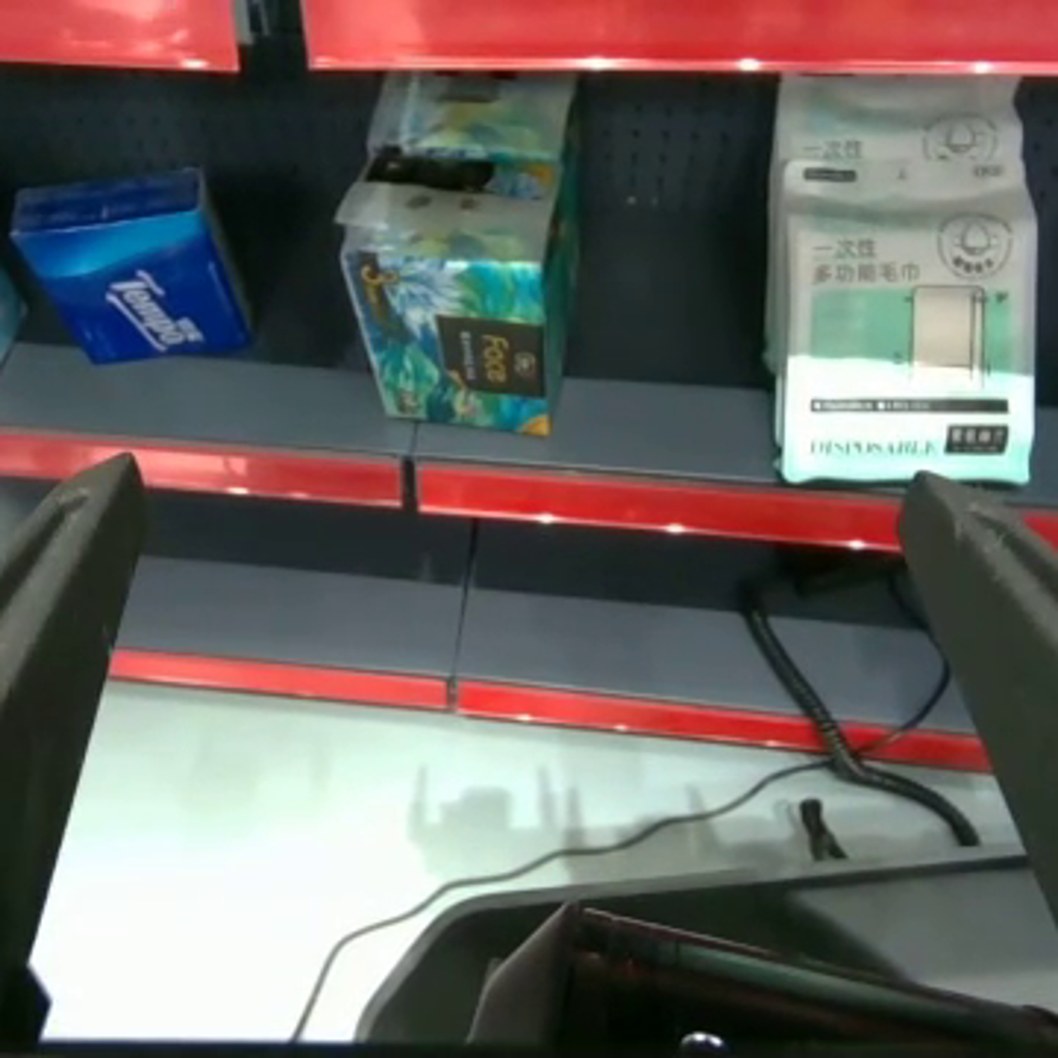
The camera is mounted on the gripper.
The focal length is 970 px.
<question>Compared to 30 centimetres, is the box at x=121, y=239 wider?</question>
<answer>No.</answer>
